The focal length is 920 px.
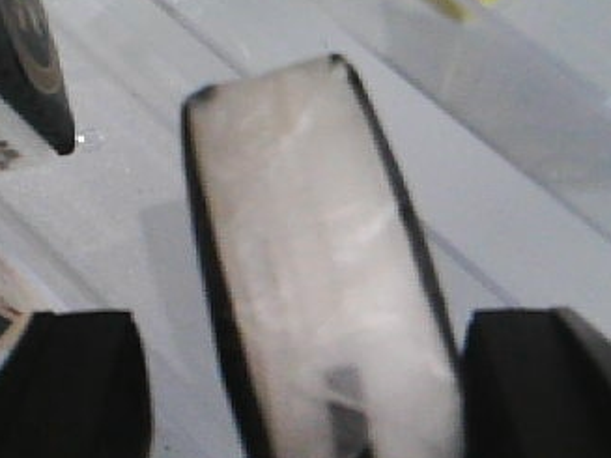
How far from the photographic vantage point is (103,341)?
109 mm

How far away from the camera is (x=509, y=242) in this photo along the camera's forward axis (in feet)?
0.87

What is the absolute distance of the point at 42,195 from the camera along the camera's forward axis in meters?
0.27

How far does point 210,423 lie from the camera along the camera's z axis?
0.824 ft

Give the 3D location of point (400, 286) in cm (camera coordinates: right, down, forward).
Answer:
(1.1, 0.7, 10.7)

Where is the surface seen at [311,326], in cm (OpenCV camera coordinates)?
(0.1, 1.1, 10.6)

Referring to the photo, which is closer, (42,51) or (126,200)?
(42,51)

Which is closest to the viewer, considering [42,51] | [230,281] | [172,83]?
[230,281]

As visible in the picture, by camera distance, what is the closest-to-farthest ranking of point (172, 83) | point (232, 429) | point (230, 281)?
point (230, 281) < point (232, 429) < point (172, 83)

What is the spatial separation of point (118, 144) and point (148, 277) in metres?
0.04

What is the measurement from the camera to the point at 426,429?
0.10m

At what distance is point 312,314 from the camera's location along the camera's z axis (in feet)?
0.35

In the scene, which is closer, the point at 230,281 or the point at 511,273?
the point at 230,281

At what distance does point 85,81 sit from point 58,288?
0.06 meters

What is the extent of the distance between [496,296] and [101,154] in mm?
120

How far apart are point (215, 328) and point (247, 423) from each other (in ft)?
0.04

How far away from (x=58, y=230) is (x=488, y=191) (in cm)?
12.4

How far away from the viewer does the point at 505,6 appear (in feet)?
0.93

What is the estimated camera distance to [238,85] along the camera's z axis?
0.12 meters

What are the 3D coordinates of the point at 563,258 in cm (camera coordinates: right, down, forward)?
(7.2, 0.8, 26.3)

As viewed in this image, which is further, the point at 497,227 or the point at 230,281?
the point at 497,227

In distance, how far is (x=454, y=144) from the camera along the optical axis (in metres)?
0.27
